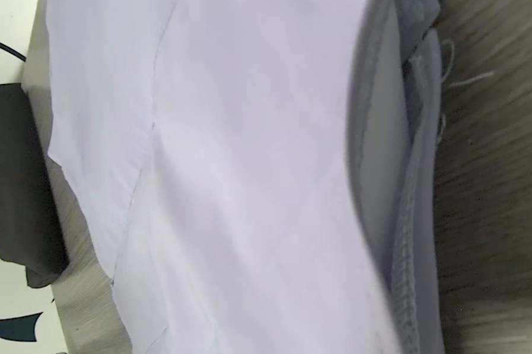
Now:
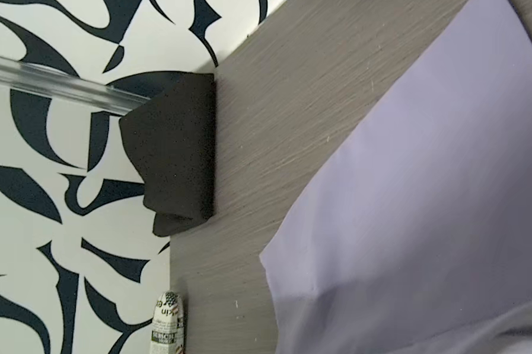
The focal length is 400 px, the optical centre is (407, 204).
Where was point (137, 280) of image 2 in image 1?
[31, 339]
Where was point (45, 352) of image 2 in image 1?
out of view
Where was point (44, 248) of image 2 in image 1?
out of view
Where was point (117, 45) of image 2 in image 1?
out of view
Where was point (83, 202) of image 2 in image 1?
out of view
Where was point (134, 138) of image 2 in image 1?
out of view
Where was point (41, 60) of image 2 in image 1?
out of view
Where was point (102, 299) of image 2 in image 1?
out of view
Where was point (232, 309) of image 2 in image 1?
out of view
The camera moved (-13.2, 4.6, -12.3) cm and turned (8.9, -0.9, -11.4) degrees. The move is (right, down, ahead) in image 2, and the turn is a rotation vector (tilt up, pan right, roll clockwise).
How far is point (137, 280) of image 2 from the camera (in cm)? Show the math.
Match in image 1: (31, 339)
Lens distortion: small, but non-square pixels can throw off triangulation
Depth by eye ≈ 75.0 cm
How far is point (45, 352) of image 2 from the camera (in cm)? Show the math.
Match in image 1: out of view, so can't triangulate
Depth by eye ≈ 63.6 cm
